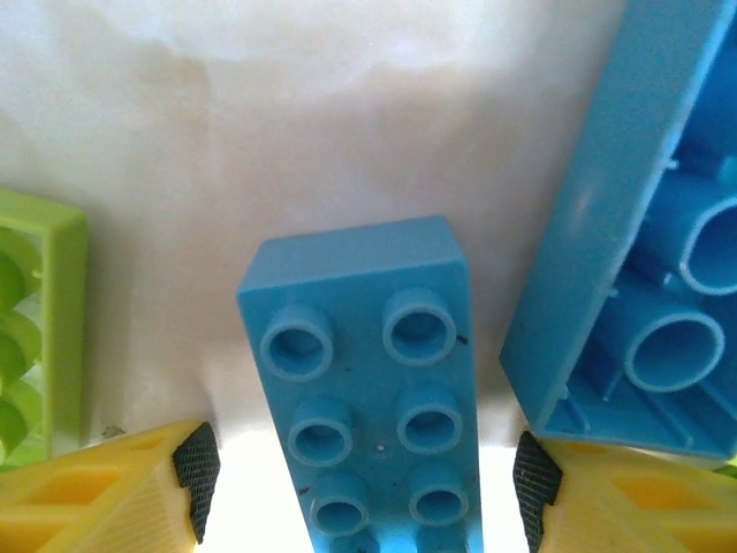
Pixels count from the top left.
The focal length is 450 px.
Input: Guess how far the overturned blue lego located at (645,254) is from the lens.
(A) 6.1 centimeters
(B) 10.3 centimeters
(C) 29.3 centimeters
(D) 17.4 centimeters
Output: (A) 6.1 centimeters
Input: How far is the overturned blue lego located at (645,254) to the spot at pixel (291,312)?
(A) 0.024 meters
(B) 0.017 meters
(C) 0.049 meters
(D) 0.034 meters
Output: (C) 0.049 meters
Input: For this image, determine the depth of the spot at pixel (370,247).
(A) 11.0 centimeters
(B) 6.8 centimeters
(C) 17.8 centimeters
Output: (B) 6.8 centimeters
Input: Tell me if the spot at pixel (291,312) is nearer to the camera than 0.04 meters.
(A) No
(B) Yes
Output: (A) No
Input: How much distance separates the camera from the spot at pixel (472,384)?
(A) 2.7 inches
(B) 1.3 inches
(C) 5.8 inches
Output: (A) 2.7 inches
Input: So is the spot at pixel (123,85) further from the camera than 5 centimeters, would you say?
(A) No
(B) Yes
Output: (B) Yes
